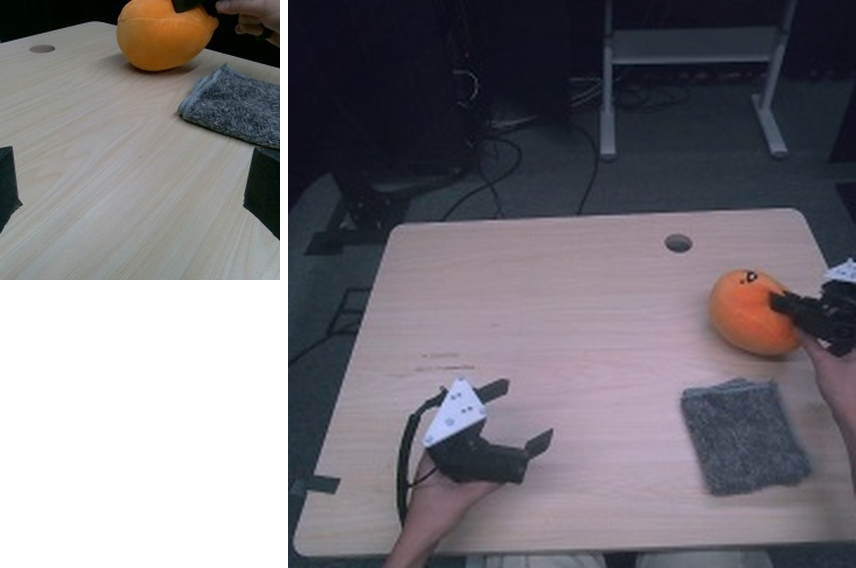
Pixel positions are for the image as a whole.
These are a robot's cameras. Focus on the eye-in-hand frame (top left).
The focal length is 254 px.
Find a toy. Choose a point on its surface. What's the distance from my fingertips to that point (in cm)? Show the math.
Where the fingertips would meet: at (130, 156), depth ≈ 11.4 cm
Toy: at (165, 34), depth ≈ 36.3 cm
Ahead = object depth - fingertip depth = 36.3 - 11.4 = 24.9 cm
Right of the fingertips ≈ 7.2 cm
Down from the fingertips ≈ -16.0 cm
Total distance = √(ahead² + right² + down²) = √(24.9² + 7.2² + (-16.0)²) = 30.5 cm
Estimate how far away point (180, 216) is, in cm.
20.4
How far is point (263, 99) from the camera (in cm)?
32.5
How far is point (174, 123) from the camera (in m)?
0.309
